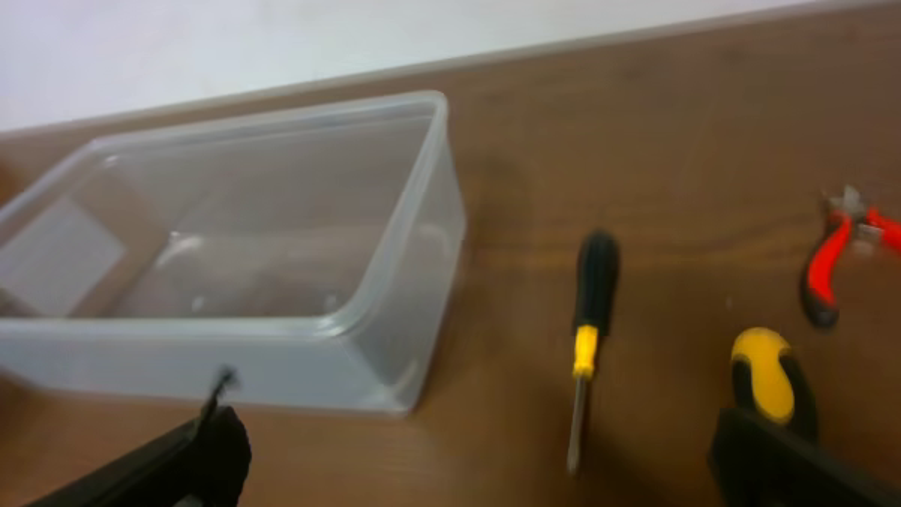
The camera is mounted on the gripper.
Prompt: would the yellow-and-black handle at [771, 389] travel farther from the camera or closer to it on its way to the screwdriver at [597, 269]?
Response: farther

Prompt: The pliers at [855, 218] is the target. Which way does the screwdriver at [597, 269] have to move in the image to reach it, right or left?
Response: right

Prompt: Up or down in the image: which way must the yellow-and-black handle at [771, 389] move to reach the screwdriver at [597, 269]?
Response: up

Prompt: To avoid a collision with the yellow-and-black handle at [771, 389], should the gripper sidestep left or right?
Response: left

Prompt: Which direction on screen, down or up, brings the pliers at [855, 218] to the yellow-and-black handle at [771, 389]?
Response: down

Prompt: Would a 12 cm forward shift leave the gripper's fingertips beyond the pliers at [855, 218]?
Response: no

